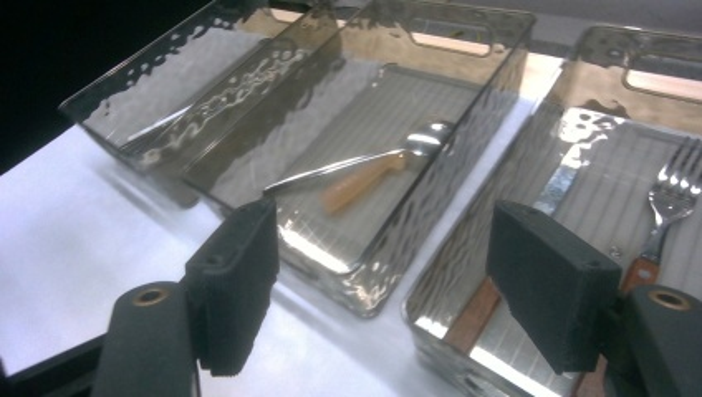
(1) Give me the depth of the knife near (572, 169). Measure in metres. Return JSON.
Solution: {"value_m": 0.280}
(2) Which object, the fork near (674, 187) or the spot at pixel (558, 364), has more distance to the camera? Return JSON.
Solution: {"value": "fork near (674, 187)"}
(3) What's the length of the vector from the spot at pixel (673, 197) to the fork near (674, 187)? Measure in metres. Return JSON.
Solution: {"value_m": 0.009}
(4) What's the range from the camera to the spot at pixel (495, 108)? Measure in metres. Return JSON.
Solution: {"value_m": 0.279}
(5) Tell me: the spot at pixel (358, 243) or the spot at pixel (285, 53), which is nearer the camera? Return JSON.
Solution: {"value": "spot at pixel (358, 243)"}
(6) For this image, determine the depth of the spot at pixel (611, 381). Measure in metres. Return JSON.
Solution: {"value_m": 0.064}
